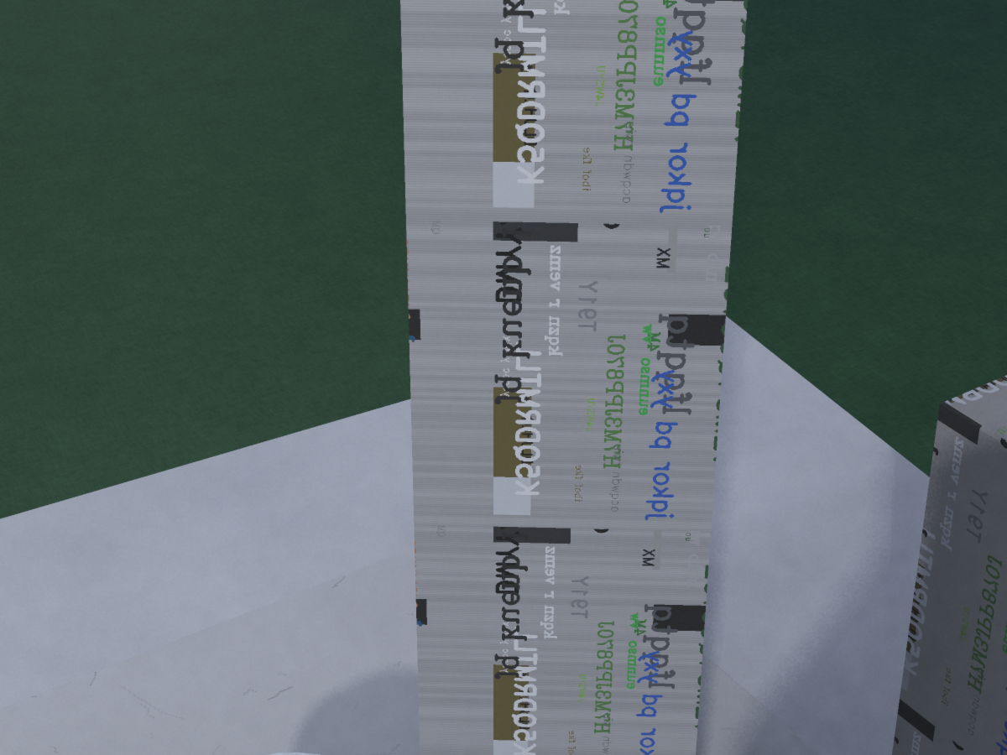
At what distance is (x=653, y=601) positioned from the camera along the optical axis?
0.36 m

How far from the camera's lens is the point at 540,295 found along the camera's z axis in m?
0.33

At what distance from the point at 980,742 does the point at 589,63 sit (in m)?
0.24

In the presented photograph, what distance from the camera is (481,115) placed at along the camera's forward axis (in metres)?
0.31

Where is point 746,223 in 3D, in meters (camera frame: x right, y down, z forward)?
(0.294, -0.186, 2.513)

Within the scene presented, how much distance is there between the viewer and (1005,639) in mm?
458

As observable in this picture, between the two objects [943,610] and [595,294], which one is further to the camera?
[943,610]

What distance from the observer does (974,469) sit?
0.45 meters

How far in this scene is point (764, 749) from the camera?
1.939 ft

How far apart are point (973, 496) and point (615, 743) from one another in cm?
12.0

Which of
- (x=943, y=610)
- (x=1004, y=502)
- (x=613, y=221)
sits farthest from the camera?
(x=943, y=610)

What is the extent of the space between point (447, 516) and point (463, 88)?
0.257 feet

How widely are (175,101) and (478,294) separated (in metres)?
2.54

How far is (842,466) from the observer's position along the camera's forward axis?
0.71 meters

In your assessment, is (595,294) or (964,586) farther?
(964,586)

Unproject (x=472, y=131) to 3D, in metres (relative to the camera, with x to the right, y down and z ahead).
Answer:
(-0.005, -0.037, 0.311)

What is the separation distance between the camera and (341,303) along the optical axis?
235.0 cm

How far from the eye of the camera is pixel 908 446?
210.8 cm

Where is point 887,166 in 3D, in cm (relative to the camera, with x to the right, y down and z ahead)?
(48.8, -26.8, 264.4)

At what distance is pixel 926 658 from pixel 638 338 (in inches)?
7.37

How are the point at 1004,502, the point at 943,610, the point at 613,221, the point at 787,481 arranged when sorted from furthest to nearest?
the point at 787,481
the point at 943,610
the point at 1004,502
the point at 613,221

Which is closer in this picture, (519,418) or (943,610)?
(519,418)

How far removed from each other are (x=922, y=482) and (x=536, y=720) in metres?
0.36
